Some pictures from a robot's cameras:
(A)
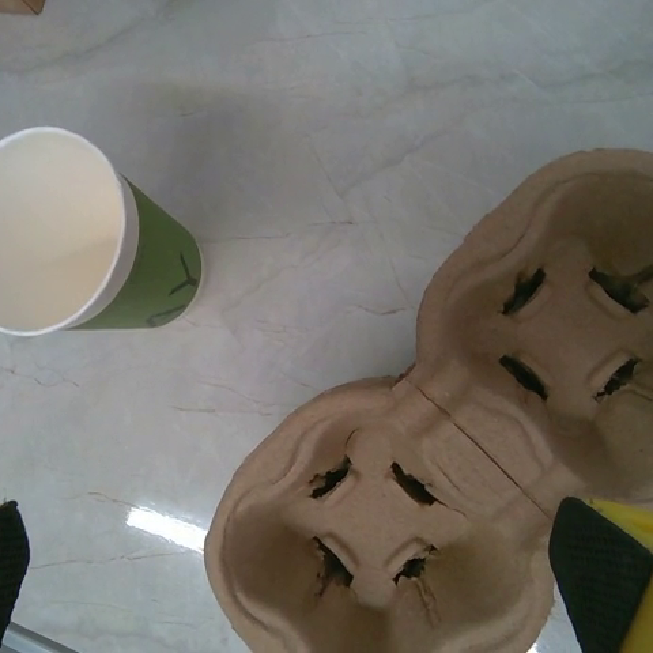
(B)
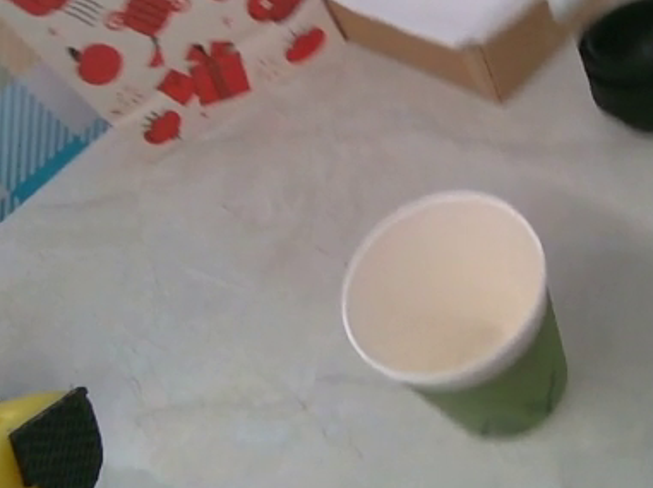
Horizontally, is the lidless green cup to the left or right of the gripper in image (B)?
Right.
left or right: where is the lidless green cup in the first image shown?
Left.
